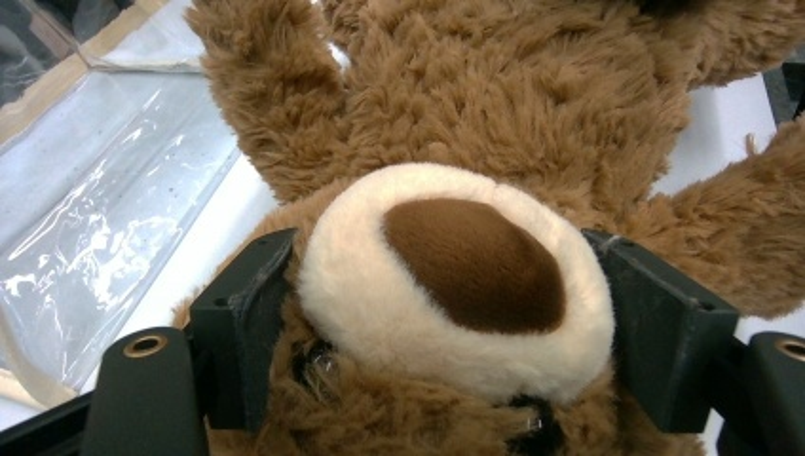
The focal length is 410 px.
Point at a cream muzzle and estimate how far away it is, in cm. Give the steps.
Location: (365, 297)
Opposite edges: (310, 238), (612, 323)
Size in the image = sqrt((612 - 310)^2 + (323 - 238)^2) = 314 px
Actual size: about 6.1 cm
Depth = focal length * actual size / size in the image = 410 * 6.1 / 314 = 8.0 cm
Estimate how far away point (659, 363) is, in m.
0.073
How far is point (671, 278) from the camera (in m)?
0.077
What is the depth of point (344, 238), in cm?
8.3
